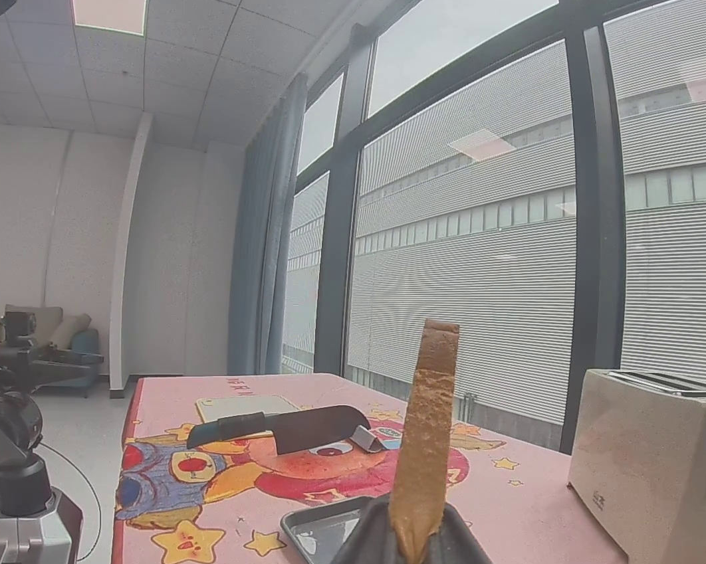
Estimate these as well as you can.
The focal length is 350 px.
The estimated depth of the bread @ [425, 439] from the camera is 0.08 meters.
The camera is separated from the toaster @ [677, 486] by 0.15 meters.
In this image, the depth of pixel [372, 80] is roughly 2.11 meters.
Between pixel [250, 329] and pixel [649, 445], the lens is nearest to pixel [649, 445].
Along the camera's viewing axis, pixel [286, 163] is 2.63 meters out.
distance from pixel [341, 441] to pixel [250, 329] is roughly 2.23 meters
From the viewpoint, pixel [358, 210] is farther than pixel [341, 441] by approximately 1.48 meters.
In this image, the depth of pixel [342, 113] is roughly 2.08 meters.
